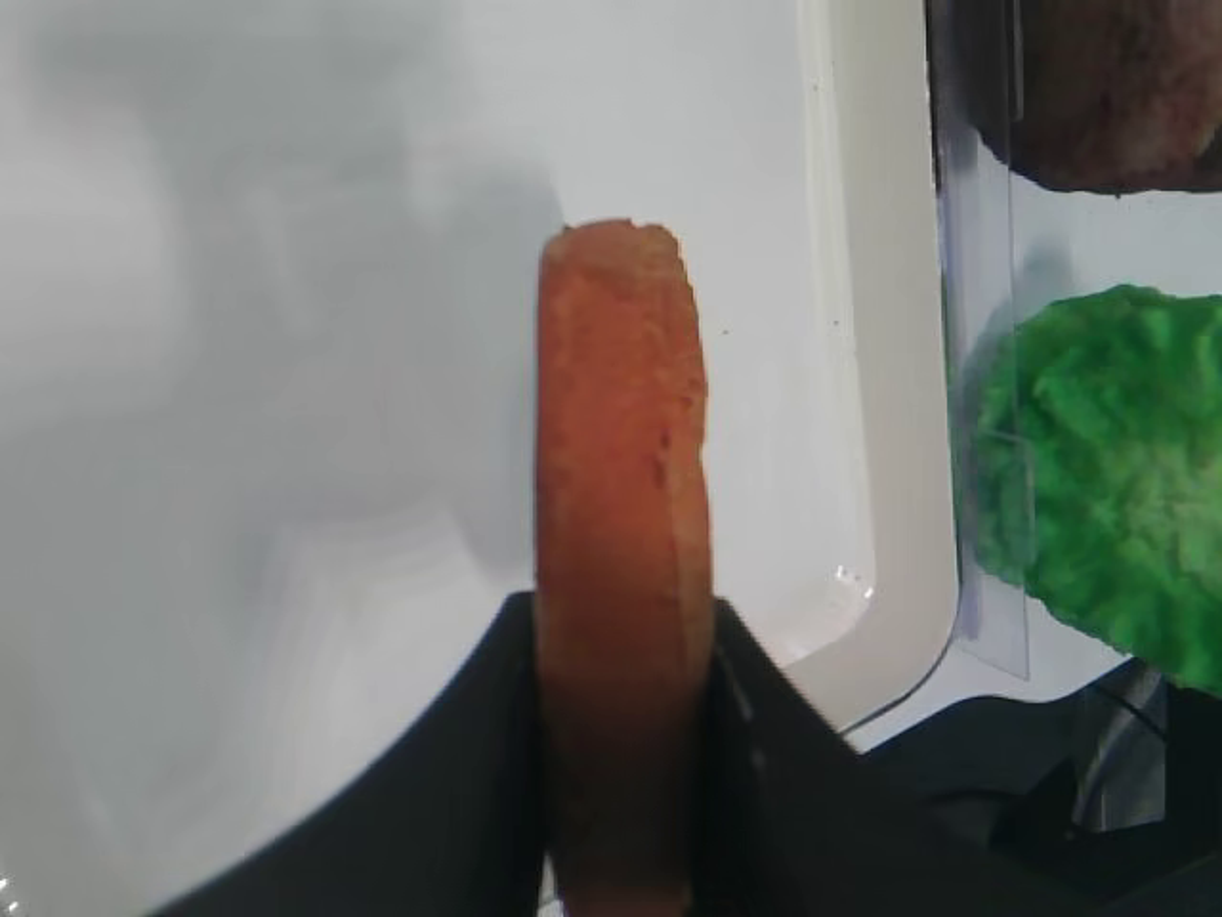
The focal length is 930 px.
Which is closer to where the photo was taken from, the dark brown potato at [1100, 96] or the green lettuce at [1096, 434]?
dark brown potato
